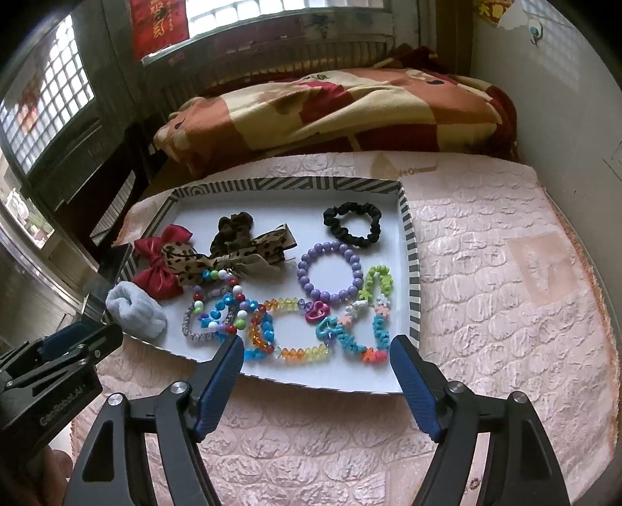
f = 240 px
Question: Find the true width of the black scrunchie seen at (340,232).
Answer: 6.0 cm.

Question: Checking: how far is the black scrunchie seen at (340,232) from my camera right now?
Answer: 24.8 cm.

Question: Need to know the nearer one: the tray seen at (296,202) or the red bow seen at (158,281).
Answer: The red bow.

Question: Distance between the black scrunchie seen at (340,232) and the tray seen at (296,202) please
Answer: 7.8 cm.

